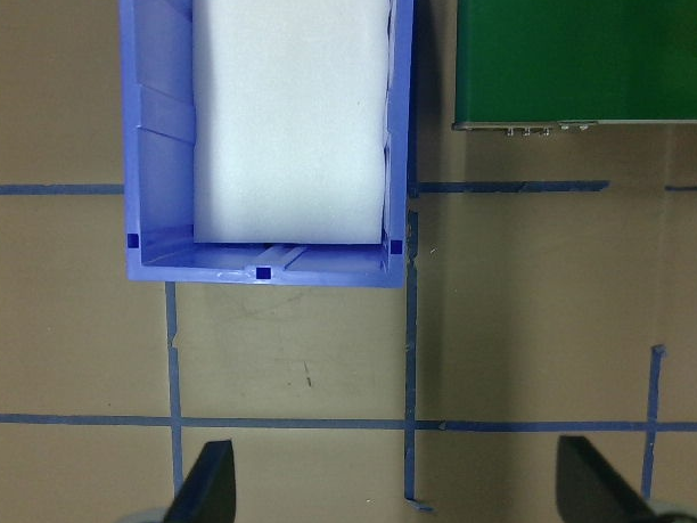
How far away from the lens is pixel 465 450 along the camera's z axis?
540mm

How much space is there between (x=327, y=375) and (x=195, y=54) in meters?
0.332

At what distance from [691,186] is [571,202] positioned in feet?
0.368

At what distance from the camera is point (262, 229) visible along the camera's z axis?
49.6 cm

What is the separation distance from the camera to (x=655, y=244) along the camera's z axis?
19.72 inches

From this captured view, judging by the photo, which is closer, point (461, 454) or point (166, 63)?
point (166, 63)

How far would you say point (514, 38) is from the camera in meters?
0.420

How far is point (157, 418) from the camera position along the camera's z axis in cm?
55.7

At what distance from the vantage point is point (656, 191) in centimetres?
49.5

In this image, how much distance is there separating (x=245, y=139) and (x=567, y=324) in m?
0.357

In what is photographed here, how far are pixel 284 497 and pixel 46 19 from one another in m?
0.535

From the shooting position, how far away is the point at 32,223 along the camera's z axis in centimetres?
53.6

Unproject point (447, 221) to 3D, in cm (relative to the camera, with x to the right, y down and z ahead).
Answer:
(9.5, -3.9, 51.0)

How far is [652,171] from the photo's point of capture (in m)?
0.492

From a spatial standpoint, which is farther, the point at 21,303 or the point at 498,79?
the point at 21,303

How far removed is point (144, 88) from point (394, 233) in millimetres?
214

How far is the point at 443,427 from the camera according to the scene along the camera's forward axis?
53.8 centimetres

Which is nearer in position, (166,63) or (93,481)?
(166,63)

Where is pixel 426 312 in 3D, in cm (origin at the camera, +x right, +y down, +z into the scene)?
(7.8, 5.1, 52.3)

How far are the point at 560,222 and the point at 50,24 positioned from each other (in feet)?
1.726

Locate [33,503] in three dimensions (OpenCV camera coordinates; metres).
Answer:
(-0.347, 0.266, 0.580)
